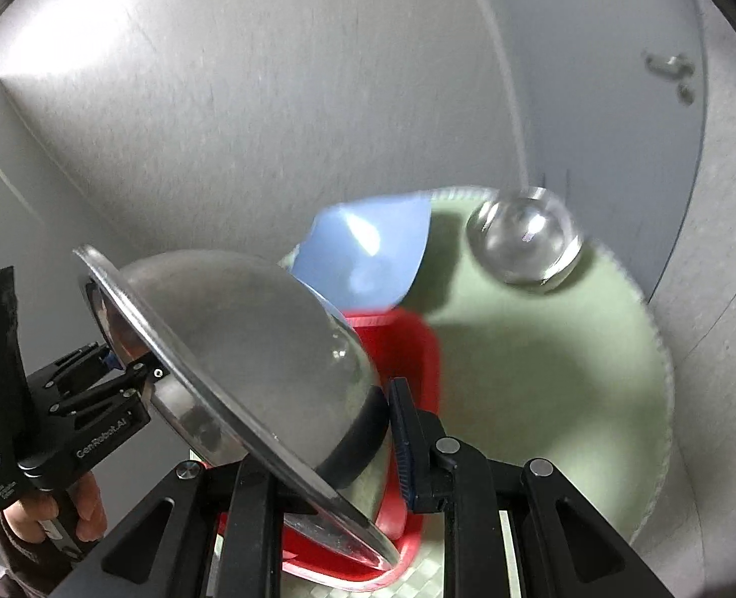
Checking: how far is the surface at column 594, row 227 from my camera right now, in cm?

Around 101.3 centimeters

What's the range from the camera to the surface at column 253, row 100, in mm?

Around 917 millimeters

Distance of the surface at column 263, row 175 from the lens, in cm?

Around 115.7 centimeters

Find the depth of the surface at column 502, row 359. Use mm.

Around 252 millimeters

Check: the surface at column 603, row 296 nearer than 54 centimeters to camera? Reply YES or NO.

YES

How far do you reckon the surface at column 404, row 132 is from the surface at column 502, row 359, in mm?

Around 1149 millimeters

